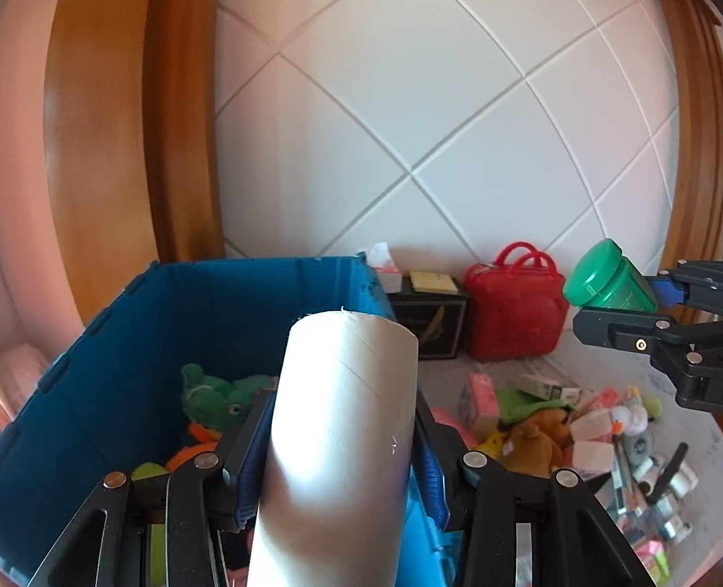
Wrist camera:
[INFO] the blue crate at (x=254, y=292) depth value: 57.4 cm
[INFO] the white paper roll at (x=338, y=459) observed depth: 7.3 cm
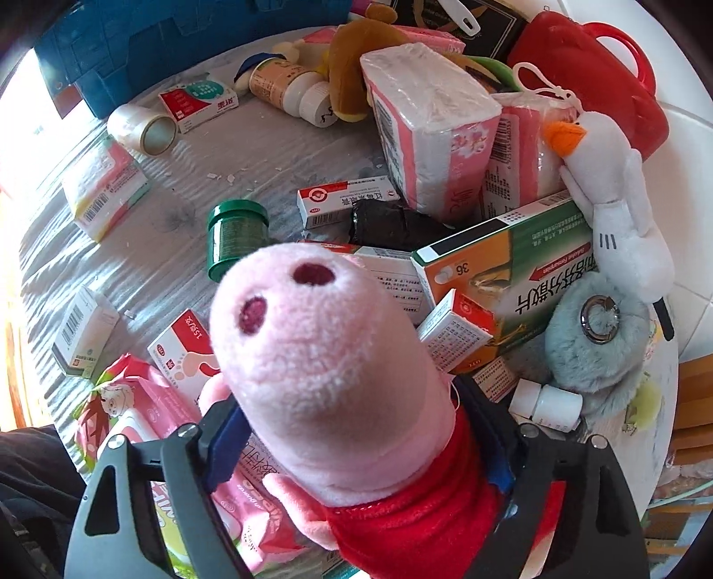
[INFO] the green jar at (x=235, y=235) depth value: 14.4 cm
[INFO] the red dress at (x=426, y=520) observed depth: 6.3 cm
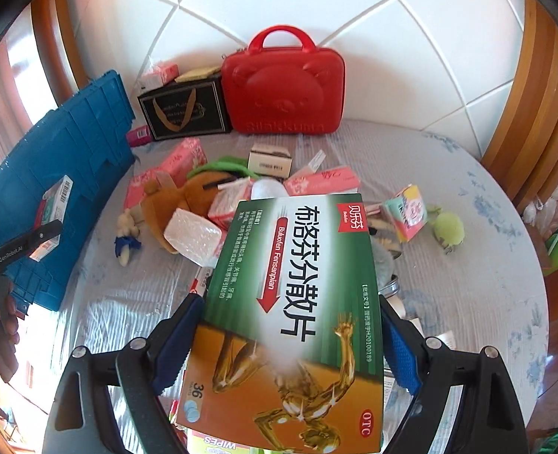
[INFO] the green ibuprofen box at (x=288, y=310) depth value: 9.7 cm
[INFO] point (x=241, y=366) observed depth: 8.2 cm
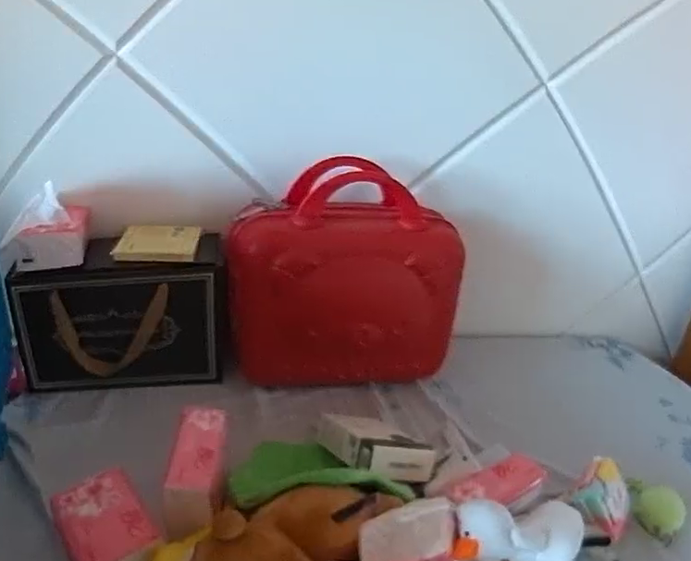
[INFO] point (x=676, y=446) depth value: 76.1 cm
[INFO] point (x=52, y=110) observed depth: 67.0 cm
